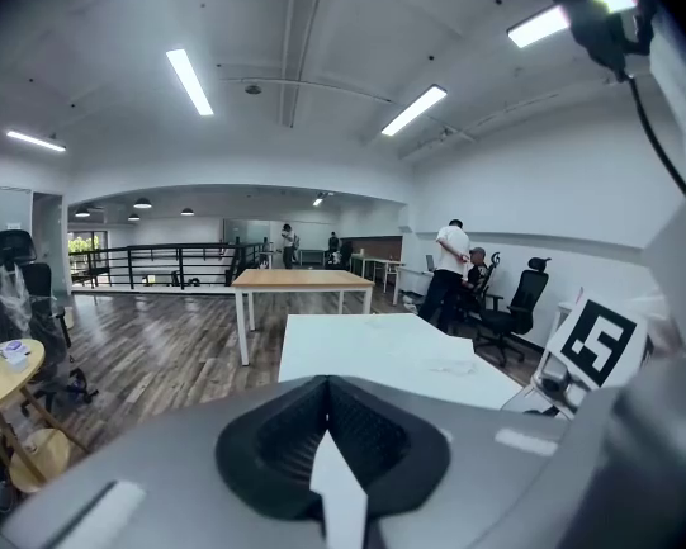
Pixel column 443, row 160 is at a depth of 299 cm.
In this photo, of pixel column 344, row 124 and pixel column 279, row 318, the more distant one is pixel column 344, row 124.
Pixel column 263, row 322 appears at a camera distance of 221 cm.
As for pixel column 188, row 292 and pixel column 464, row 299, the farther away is pixel column 188, row 292.
